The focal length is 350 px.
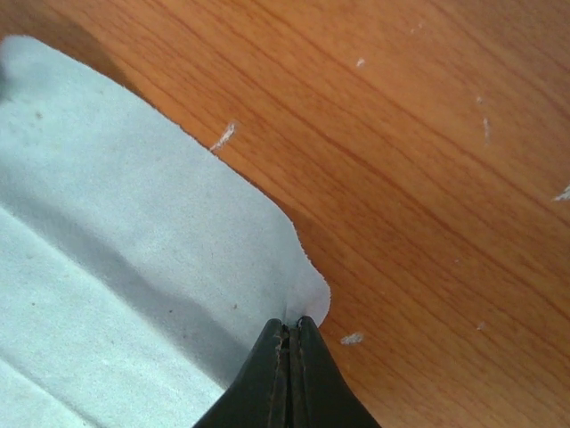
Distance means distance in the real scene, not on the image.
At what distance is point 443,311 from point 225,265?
0.061 m

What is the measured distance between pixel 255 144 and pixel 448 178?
53 mm

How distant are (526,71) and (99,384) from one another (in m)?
0.152

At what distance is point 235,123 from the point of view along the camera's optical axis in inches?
3.88

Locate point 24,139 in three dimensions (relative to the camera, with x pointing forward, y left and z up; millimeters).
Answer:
(104, 79, 22)

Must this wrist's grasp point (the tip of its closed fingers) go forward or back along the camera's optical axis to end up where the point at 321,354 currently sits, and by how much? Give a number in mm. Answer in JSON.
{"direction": "back", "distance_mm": 25}

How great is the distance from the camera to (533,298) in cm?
9.0

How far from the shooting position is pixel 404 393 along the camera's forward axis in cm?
9.7

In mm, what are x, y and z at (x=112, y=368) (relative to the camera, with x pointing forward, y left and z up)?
(109, 54, -49)

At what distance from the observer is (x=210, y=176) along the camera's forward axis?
0.099 meters

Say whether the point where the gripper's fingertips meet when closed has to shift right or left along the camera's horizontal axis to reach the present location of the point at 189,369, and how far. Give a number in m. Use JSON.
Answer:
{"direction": "left", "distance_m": 0.030}

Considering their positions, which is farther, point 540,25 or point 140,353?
point 140,353

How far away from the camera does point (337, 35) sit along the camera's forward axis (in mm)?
93

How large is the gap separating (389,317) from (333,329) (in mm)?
16

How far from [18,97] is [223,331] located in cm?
9.3

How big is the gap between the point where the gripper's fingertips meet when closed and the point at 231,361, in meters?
0.022

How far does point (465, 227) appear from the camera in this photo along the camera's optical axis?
3.61 inches

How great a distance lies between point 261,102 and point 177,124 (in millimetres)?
25

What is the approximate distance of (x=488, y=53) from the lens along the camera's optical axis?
0.289ft

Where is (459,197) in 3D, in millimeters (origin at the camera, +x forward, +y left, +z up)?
(91, -46, 4)

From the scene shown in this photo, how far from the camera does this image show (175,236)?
10.1 centimetres

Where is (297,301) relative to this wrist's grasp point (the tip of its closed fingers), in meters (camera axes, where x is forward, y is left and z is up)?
(0.002, -0.002, 0.008)

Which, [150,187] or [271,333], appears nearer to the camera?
[271,333]

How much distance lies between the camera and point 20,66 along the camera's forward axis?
10.3 cm
